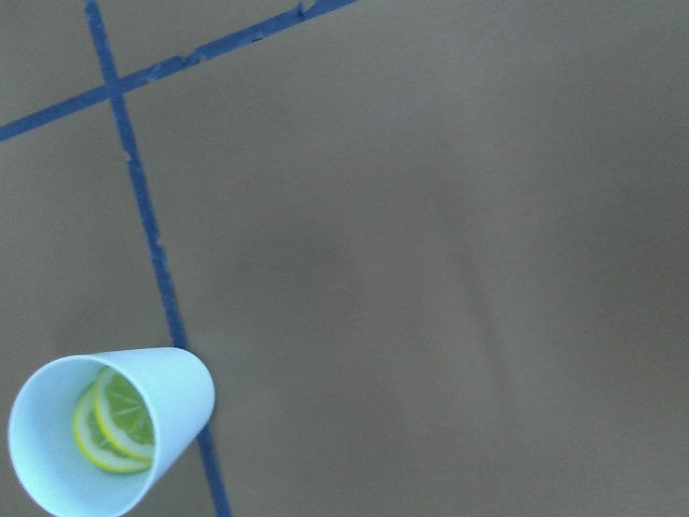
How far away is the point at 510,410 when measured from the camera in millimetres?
280

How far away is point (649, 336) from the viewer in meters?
0.269

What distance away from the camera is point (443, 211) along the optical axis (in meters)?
0.286

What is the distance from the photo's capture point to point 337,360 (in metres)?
0.295

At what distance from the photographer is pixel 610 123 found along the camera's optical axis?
0.272m

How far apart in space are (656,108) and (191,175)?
26.8 centimetres

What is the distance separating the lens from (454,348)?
284 mm

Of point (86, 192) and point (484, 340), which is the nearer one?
point (484, 340)

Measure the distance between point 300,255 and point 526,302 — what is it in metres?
0.132

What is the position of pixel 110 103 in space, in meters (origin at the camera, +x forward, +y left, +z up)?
(0.317, 0.150, 0.097)

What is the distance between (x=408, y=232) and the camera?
0.947 feet

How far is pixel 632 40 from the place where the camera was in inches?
10.64

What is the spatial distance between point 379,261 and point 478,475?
0.134 m

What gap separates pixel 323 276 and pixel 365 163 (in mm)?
71

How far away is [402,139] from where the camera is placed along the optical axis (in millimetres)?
289

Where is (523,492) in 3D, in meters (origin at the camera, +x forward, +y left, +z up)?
(0.278, -0.100, -0.132)

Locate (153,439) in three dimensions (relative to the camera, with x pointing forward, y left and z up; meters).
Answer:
(0.271, 0.105, -0.100)

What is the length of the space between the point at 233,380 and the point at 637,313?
234mm

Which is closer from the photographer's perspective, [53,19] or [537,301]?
[537,301]

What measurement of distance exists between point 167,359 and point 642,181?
27.5cm
